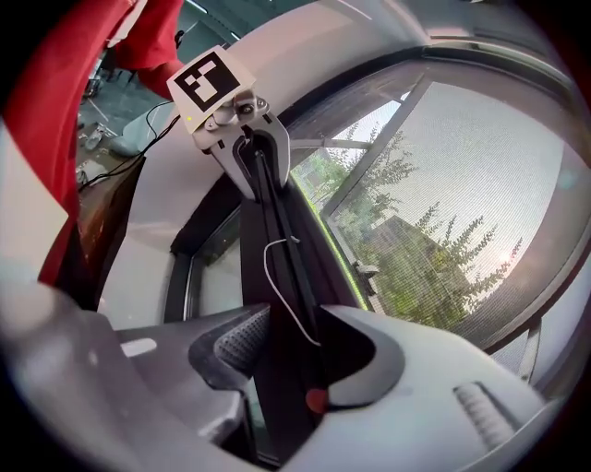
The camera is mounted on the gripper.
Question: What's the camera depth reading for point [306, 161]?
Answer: About 440 millimeters

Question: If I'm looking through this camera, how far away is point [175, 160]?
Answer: About 325 millimeters

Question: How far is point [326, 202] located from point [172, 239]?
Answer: About 729 millimeters

